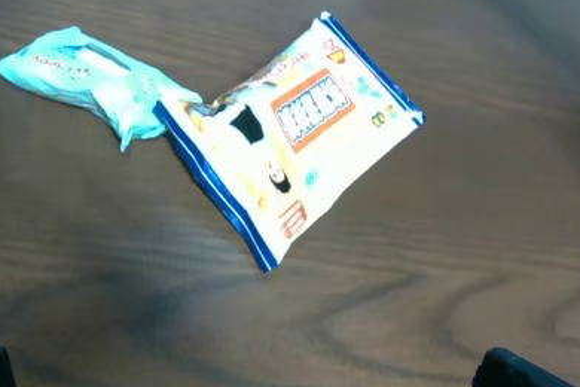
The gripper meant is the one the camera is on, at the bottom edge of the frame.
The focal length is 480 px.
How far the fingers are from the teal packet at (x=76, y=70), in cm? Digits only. 29.6
